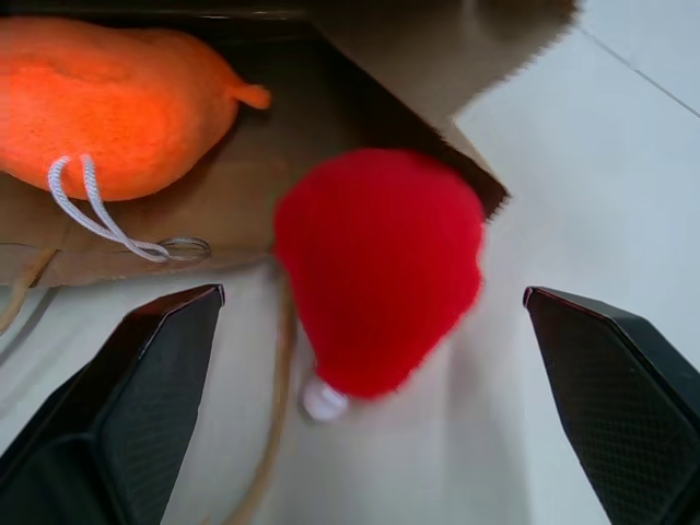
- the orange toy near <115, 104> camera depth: 12 centimeters
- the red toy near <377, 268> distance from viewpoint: 10 centimeters
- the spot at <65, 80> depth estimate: 11 centimeters
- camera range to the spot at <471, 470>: 12 centimeters
